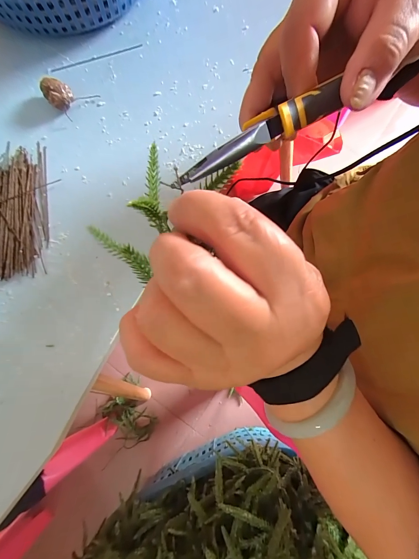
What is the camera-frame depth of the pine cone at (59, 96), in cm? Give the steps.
Edges: (39, 81), (72, 103)
Real span across the view ≈ 3.8 cm
Span in the image = sqrt((72 - 39)^2 + (103 - 81)^2) = 40 px
Focal length ≈ 260 px
Distance = focal length * real span / span in the image = 260 * 3.8 / 40 = 24.7 cm
